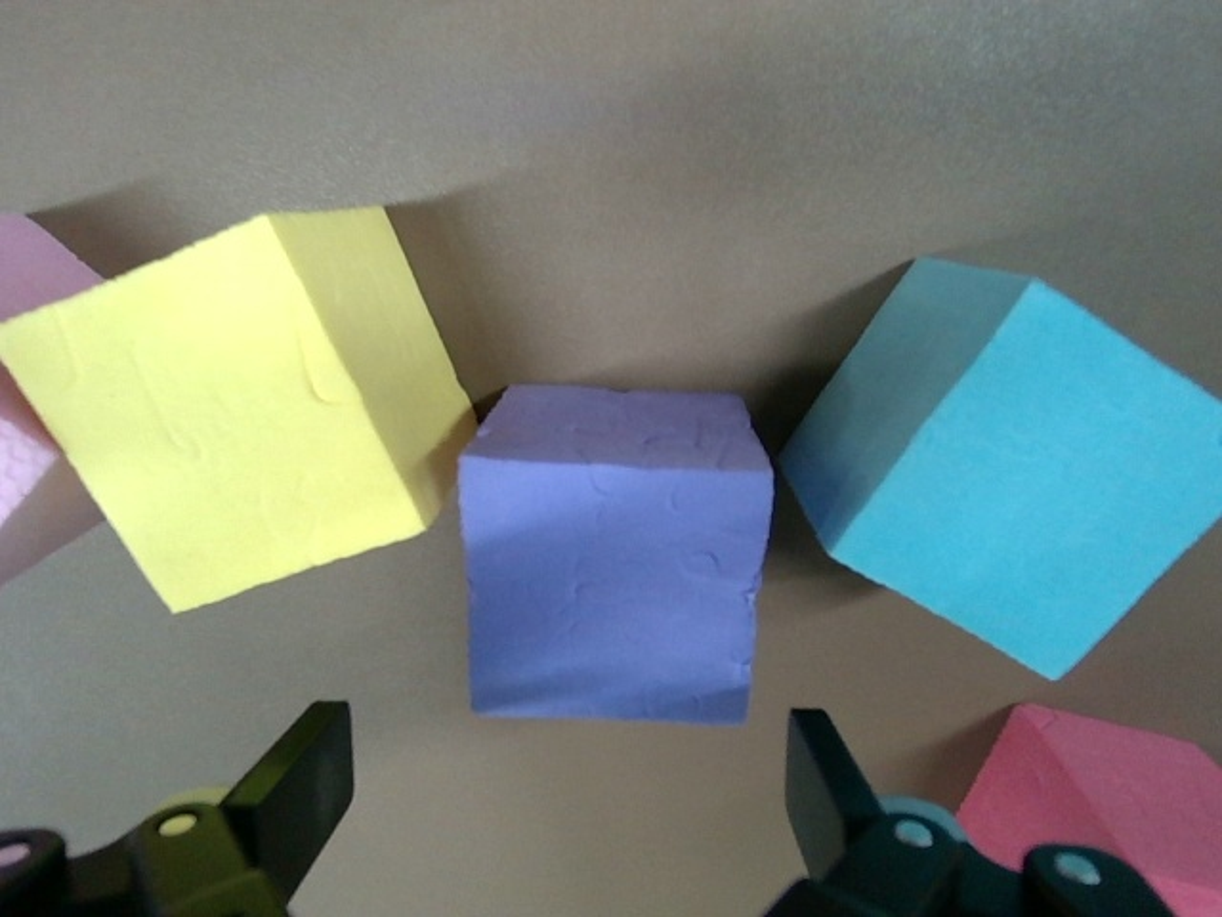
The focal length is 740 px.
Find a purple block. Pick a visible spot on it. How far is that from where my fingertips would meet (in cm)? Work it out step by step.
Where the fingertips would meet: at (570, 746), depth ≈ 16.4 cm
Purple block: at (617, 511), depth ≈ 14.1 cm
Ahead = object depth - fingertip depth = 14.1 - 16.4 = -2.3 cm
Right of the fingertips ≈ 1.0 cm
Down from the fingertips ≈ -5.4 cm
Straight-line distance = √(ahead² + right² + down²) = √((-2.3)² + 1.0² + (-5.4)²) = 6.0 cm
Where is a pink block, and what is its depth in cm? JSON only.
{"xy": [1066, 778], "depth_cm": 20.0}
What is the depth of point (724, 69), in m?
0.167
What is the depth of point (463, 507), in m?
0.142
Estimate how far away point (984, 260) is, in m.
0.180
